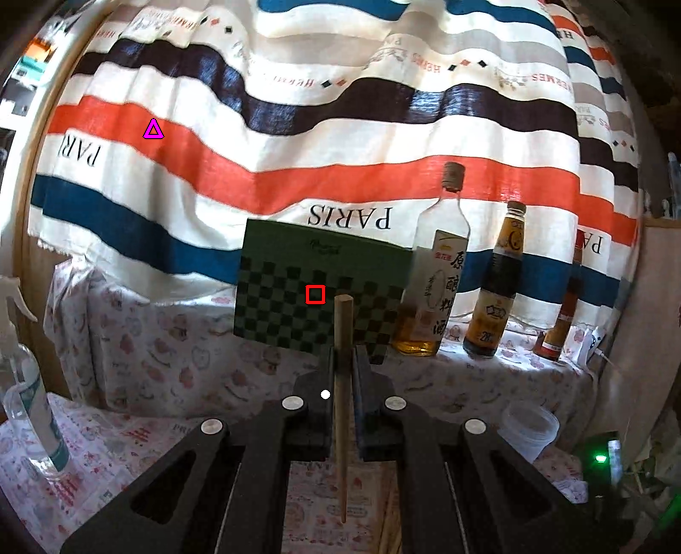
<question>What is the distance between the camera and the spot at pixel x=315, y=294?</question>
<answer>Looks like 26.9 centimeters.</answer>
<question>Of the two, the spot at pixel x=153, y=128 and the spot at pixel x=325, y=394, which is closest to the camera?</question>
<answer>The closer one is the spot at pixel x=325, y=394.</answer>
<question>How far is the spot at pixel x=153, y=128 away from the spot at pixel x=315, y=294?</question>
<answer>Approximately 33.0 centimeters.</answer>
